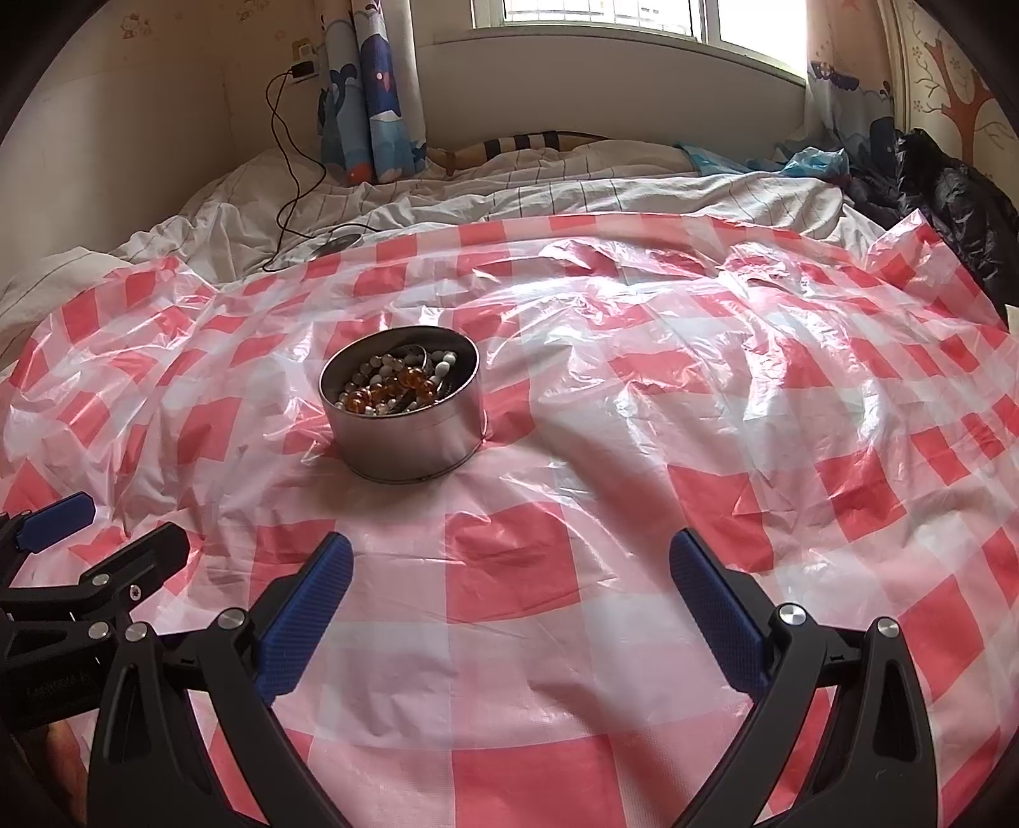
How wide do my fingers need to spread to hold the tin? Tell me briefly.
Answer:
About 86 mm across.
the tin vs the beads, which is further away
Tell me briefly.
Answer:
That's the beads.
